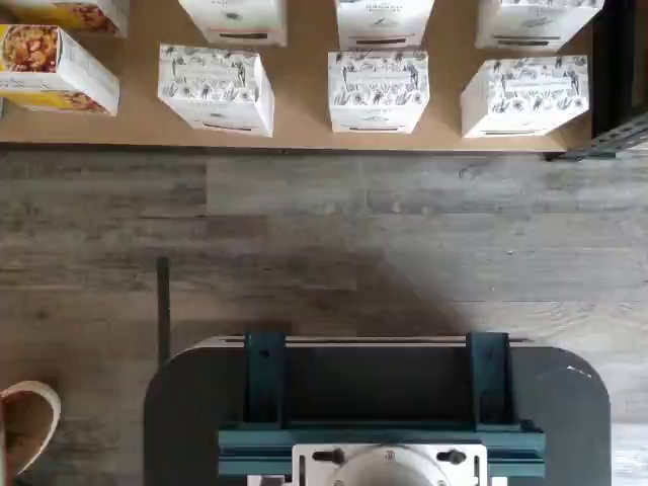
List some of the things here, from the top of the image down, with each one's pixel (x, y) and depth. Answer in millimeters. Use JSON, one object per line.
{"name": "white yellow food box", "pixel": [361, 23], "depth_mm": 832}
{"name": "white patterned box", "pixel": [543, 25], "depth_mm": 830}
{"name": "white yellow food box", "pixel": [43, 68], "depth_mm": 740}
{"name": "white patterned box", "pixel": [222, 90], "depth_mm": 751}
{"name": "white yellow food box", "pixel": [370, 91], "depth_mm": 751}
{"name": "white patterned box", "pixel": [523, 96], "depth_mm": 746}

